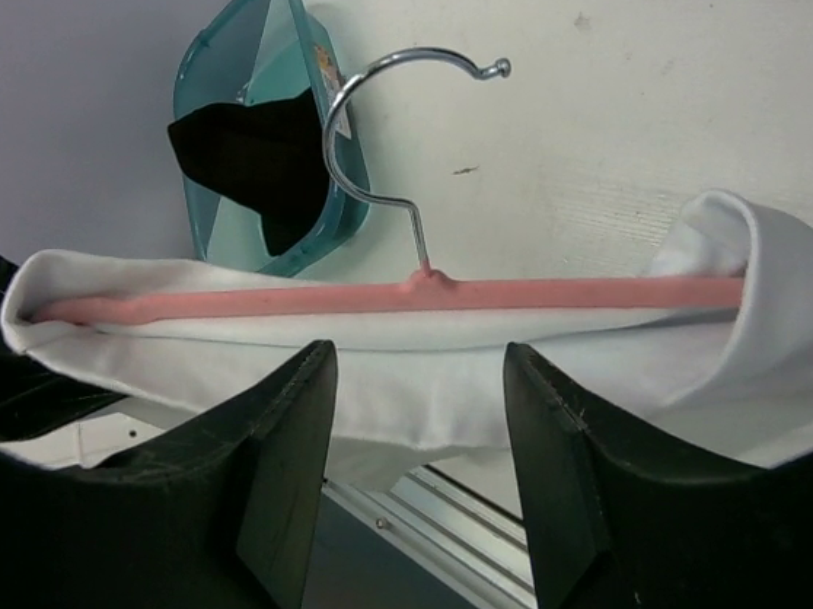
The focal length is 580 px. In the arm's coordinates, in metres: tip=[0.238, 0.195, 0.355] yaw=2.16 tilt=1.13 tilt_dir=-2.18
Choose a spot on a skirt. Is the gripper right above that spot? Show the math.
Skirt: pixel (437, 397)
Going straight down, the gripper lands at: (702, 346)
Error right in the picture ≈ -0.022 m
Error up in the picture ≈ -0.018 m
Picture right, in the arm's axes = (cos(yaw), sin(yaw)) = (cos(2.16), sin(2.16)) = (-0.556, 0.831)
Picture up, in the arm's axes = (-sin(yaw), cos(yaw)) = (-0.831, -0.556)
Move = error right × picture right + error up × picture up = -0.022 × (-0.556, 0.831) + (-0.018) × (-0.831, -0.556) = (0.027, -0.008) m
Target = tip + move = (0.238, 0.195) + (0.027, -0.008) = (0.265, 0.187) m
Distance to move = √(0.027² + (-0.008)²) = 0.028 m
Lined up (within 0.02 m)? 0.028 ≥ 0.02, so no
